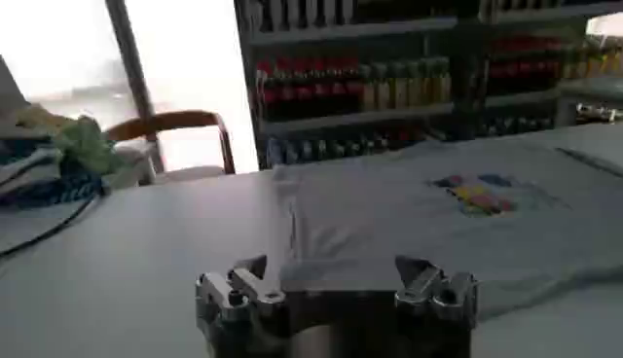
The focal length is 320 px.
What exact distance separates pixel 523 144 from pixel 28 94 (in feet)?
7.431

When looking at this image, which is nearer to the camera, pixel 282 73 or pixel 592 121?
pixel 282 73

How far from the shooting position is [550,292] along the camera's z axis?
1.016ft

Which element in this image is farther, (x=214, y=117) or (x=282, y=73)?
(x=214, y=117)

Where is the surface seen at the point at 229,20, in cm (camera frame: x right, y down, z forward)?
(-45.0, -87.7, 172.8)

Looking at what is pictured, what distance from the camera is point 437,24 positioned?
1.344 m

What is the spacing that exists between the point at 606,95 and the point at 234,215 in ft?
4.595

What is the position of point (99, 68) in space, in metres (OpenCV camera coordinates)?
(-1.154, -0.622, 1.729)

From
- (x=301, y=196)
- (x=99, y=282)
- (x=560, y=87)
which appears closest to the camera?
(x=99, y=282)

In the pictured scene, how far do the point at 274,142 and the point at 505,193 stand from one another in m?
1.231

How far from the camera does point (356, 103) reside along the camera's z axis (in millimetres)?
1424

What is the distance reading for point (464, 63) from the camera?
140.9 cm

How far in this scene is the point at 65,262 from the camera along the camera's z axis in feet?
1.404

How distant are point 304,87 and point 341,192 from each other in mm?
902

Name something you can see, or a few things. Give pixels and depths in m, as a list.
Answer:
- shirt (419, 215): 0.464 m

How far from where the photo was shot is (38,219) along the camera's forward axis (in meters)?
0.560

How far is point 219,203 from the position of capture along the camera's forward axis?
555 millimetres

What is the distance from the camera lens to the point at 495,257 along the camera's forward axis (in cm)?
36.2
